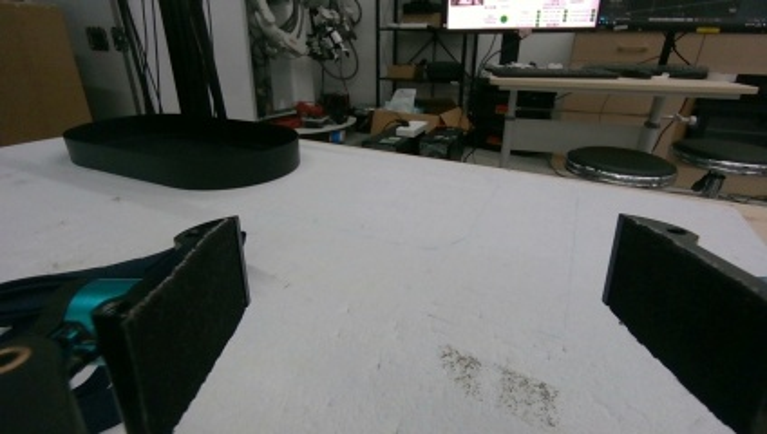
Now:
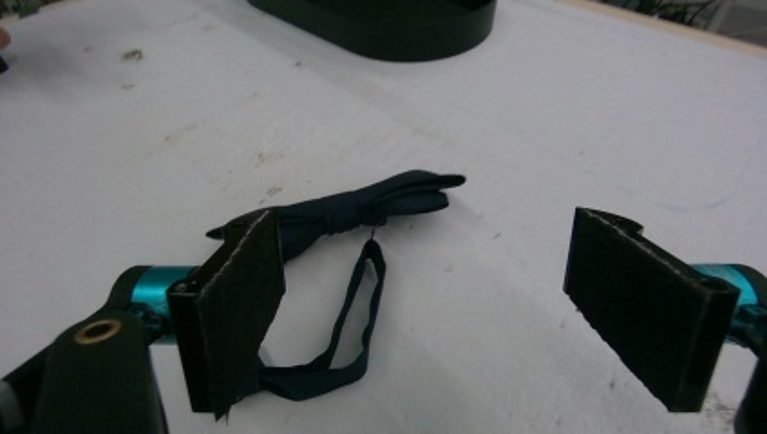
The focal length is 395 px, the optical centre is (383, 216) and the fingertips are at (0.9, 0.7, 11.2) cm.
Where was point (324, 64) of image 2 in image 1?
[144, 196]
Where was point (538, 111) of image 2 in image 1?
[331, 207]
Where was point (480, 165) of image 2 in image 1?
[278, 244]
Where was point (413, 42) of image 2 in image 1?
[227, 172]
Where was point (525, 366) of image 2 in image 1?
[303, 369]
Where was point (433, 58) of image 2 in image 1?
[247, 184]
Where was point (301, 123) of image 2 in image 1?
[109, 237]
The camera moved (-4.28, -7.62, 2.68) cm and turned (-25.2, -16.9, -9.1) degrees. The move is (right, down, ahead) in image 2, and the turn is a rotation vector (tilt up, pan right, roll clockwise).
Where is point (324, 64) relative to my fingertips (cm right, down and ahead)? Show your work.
In image 1: (144, 196)
Lens distortion: small
Without the rotation = (144, 196) rotated by (25.2, 16.9, 9.1) degrees = (282, -11)
Shift in y = -11 - 64 = -75 px
Pixels from centre = -11 - 216 = -227 px
Depth = (focal length * move down - pixels from centre * move ahead) / shift = (395 * (-7.62) - (-227) * 2.68) / (-75) = (-3009.9 - (-608.36)) / (-75) = -2401.54 / (-75) = 32.0 cm
Right of the camera = (x - centre x) * depth / focal length = (324 - 383) * 32.0 / 395 = -4.8 cm
Down from the camera = (y - centre y) * depth / focal length = (64 - 216) * 32.0 / 395 = -12.3 cm
From the fingertips = (right, down, depth) - fingertips = (-4.8, -12.3, 32.0) - (0.9, 0.7, 11.2) = (-5.7, -13.0, 20.8) cm
If I closed now, would that point be between the fingertips? no
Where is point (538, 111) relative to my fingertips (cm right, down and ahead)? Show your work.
In image 1: (331, 207)
Lens distortion: small
Without the rotation = (331, 207) rotated by (25.2, 16.9, 9.1) degrees = (469, 18)
Shift in y = 18 - 111 = -93 px
Pixels from centre = 18 - 216 = -198 px
Depth = (focal length * move down - pixels from centre * move ahead) / shift = (395 * (-7.62) - (-198) * 2.68) / (-93) = (-3009.9 - (-530.64)) / (-93) = -2479.26 / (-93) = 26.7 cm
Right of the camera ~ 10.6 cm
Down from the camera ~ -7.2 cm
From the fingertips = (right, down, depth) - fingertips = (10.6, -7.2, 26.7) - (0.9, 0.7, 11.2) = (9.7, -7.9, 15.5) cm
If I closed now, would that point be between the fingertips? no
